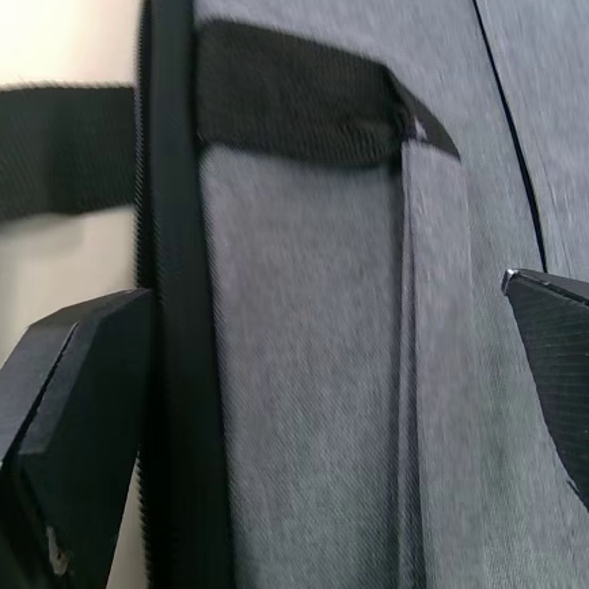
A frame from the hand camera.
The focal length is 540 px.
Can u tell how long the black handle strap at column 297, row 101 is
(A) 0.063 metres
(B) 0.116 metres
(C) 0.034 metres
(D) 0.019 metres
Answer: (A) 0.063 metres
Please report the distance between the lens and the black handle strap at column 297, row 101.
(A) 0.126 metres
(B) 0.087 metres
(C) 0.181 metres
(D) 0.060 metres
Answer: (A) 0.126 metres
